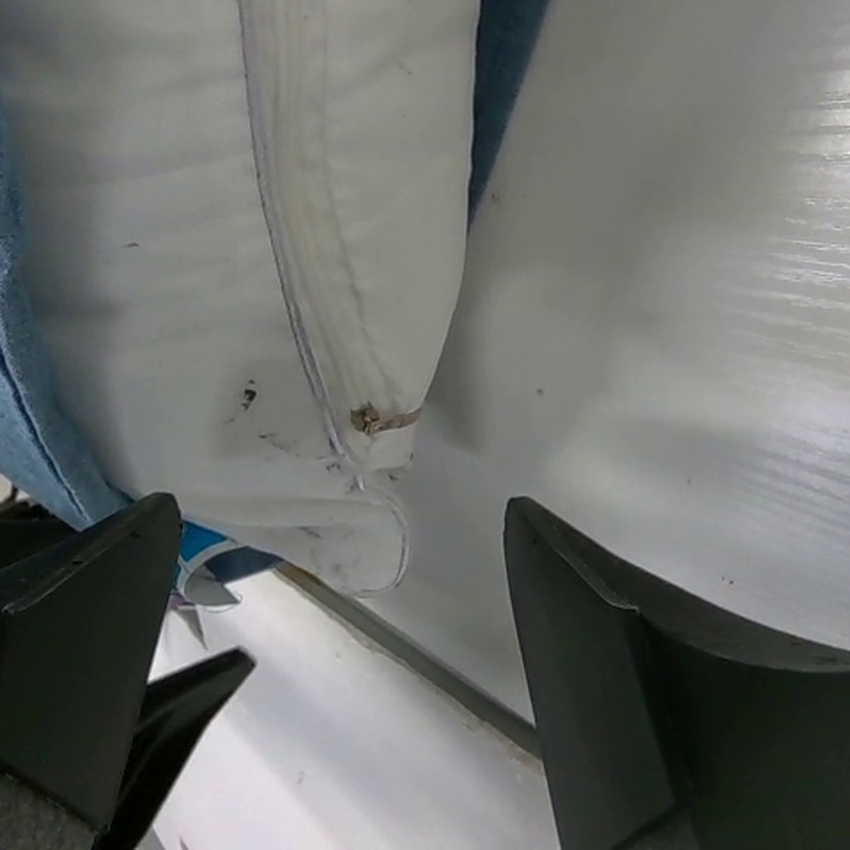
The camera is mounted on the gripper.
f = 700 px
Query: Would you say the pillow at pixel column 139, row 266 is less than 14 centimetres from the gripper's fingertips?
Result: Yep.
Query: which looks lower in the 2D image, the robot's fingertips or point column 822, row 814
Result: Point column 822, row 814.
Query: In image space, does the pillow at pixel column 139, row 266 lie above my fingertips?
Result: Yep.
